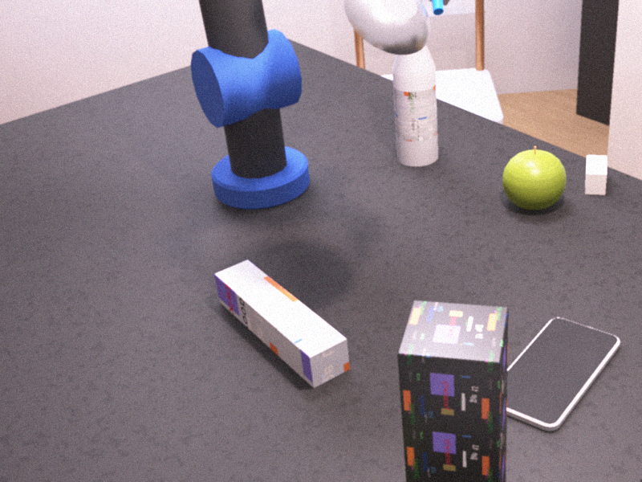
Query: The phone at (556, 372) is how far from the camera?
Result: 85.0 centimetres
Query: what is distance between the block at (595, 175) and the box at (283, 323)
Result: 48.6 centimetres
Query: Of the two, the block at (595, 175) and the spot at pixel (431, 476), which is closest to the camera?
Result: the spot at pixel (431, 476)
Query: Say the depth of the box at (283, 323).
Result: 90.8 centimetres
